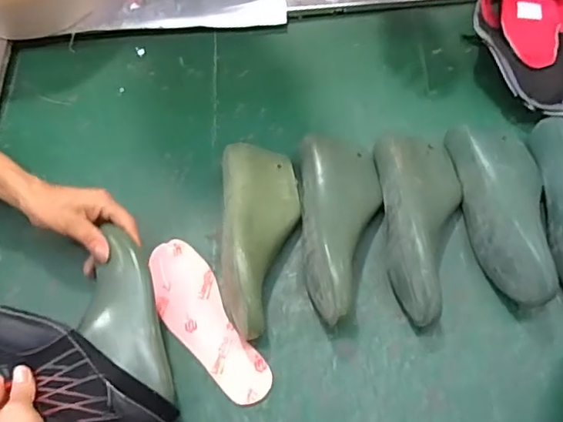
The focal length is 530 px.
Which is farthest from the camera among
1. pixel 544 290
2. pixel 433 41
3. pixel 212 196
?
pixel 433 41

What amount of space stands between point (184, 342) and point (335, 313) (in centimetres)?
18.1

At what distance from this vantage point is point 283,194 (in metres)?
0.653

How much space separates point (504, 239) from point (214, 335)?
1.122 feet

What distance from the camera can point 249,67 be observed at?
78.2 centimetres

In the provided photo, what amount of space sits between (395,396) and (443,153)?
30.7 cm

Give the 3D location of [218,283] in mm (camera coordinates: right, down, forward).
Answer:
(-77, 88, 642)

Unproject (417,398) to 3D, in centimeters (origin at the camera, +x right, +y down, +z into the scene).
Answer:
(14.6, 20.1, 56.8)

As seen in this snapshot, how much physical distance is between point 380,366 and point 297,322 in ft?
0.344

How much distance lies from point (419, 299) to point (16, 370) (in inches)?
16.09

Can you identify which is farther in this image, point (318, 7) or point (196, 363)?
point (318, 7)

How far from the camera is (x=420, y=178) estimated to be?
2.067ft

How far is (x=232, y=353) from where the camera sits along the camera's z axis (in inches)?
23.70

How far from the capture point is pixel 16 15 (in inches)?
29.96

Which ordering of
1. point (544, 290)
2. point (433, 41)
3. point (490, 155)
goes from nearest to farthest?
point (544, 290)
point (490, 155)
point (433, 41)

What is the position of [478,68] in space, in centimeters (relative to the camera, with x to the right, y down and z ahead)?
(28.2, -20.4, 75.8)

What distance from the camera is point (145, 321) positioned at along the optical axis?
0.562 metres

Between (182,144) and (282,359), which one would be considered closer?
(282,359)

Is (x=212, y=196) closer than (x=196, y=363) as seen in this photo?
No

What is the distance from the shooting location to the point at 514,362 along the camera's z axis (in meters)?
0.581

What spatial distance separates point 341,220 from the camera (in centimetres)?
61.7

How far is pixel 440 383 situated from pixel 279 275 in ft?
0.716

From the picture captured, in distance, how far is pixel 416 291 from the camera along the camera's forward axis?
0.571m
